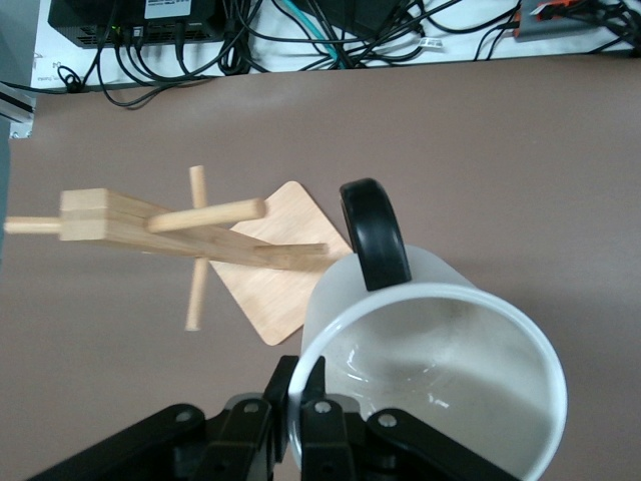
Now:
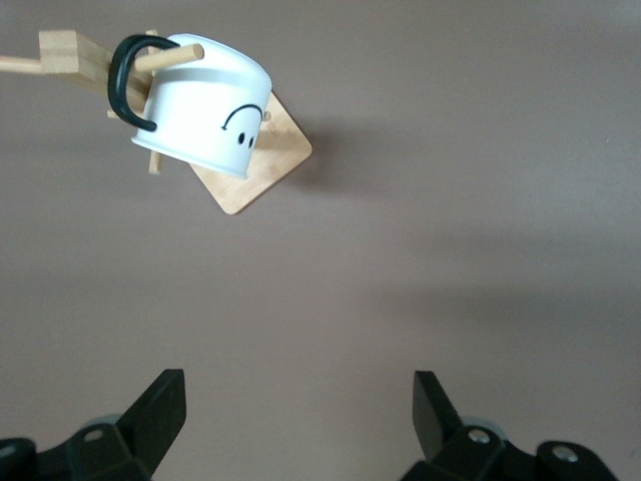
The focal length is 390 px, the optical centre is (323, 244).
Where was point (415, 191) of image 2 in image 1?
hidden
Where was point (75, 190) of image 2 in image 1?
[102, 315]
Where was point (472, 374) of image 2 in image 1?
out of view
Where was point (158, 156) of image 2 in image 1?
[198, 307]
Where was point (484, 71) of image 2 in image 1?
[559, 182]
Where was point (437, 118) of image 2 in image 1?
[509, 235]
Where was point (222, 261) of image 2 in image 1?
hidden
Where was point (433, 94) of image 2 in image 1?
[502, 208]
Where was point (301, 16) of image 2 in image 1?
[351, 132]
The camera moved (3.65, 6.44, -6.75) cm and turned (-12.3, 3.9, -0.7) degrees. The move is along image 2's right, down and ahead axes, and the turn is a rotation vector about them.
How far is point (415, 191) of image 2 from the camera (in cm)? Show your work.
Match in image 1: hidden, so can't triangulate
Depth by eye ≈ 54.6 cm
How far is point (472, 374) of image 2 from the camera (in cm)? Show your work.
Match in image 1: out of view, so can't triangulate
Depth by eye ≈ 56.3 cm
